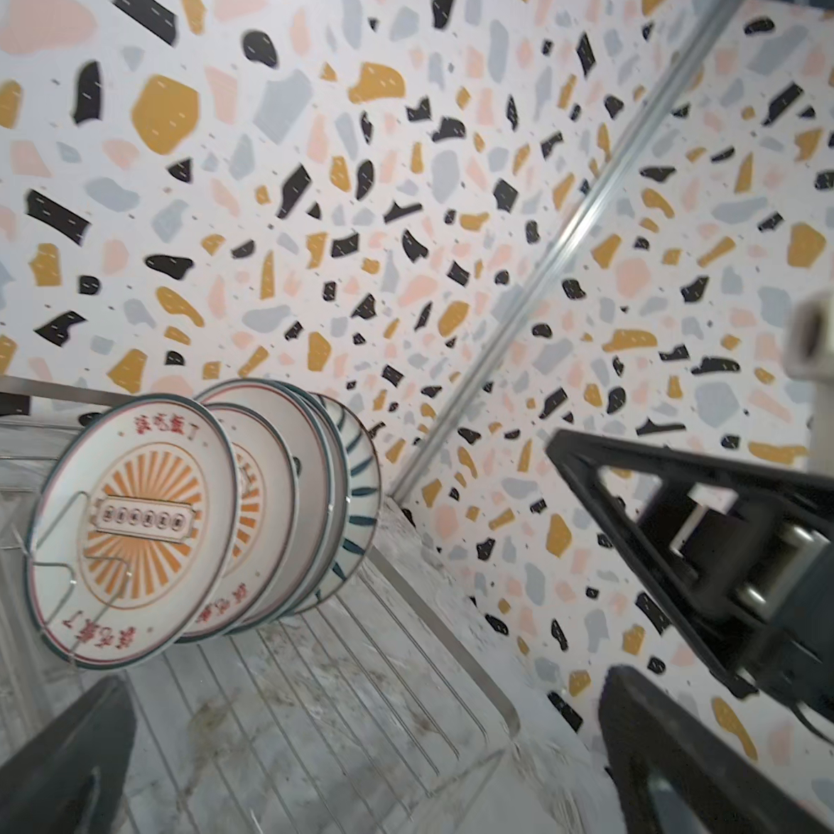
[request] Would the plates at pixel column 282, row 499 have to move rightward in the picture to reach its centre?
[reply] Yes
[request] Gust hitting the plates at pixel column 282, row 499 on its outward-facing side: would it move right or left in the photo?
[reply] Right
